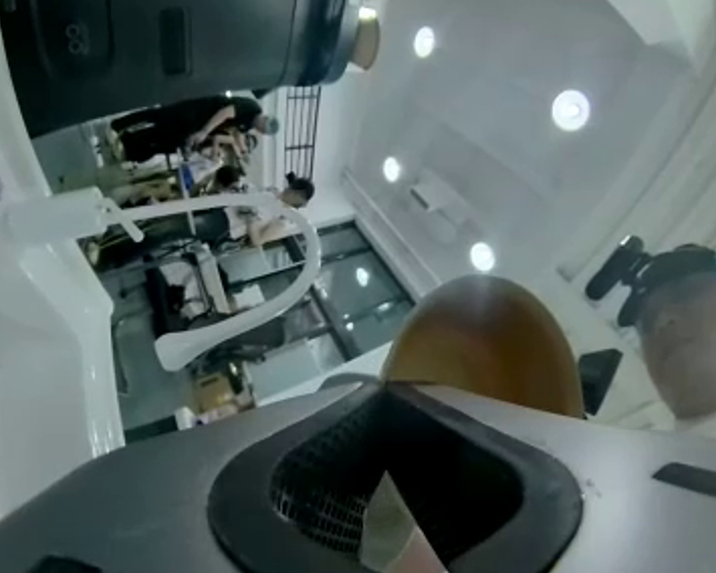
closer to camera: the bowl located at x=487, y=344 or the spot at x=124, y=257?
The bowl located at x=487, y=344 is closer to the camera.
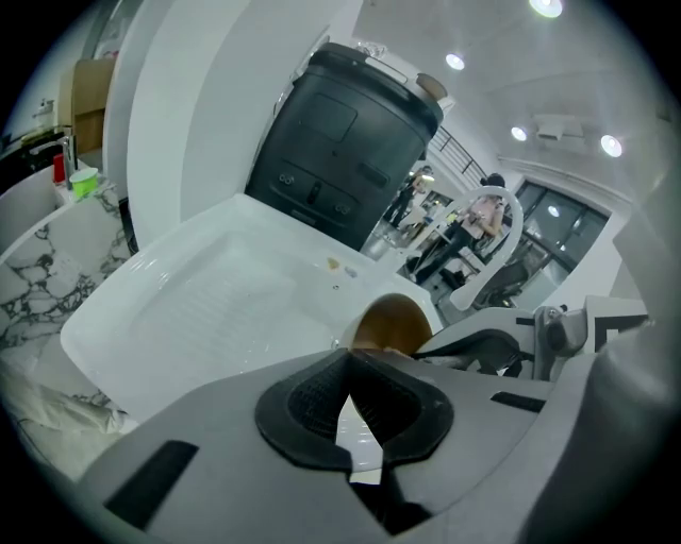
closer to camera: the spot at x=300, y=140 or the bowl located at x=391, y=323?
The bowl located at x=391, y=323 is closer to the camera.
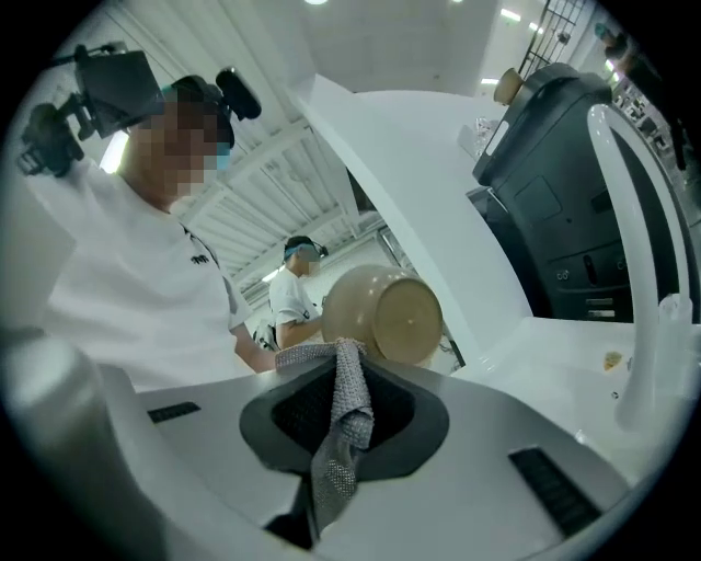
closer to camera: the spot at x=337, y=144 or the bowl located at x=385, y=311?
The bowl located at x=385, y=311 is closer to the camera.
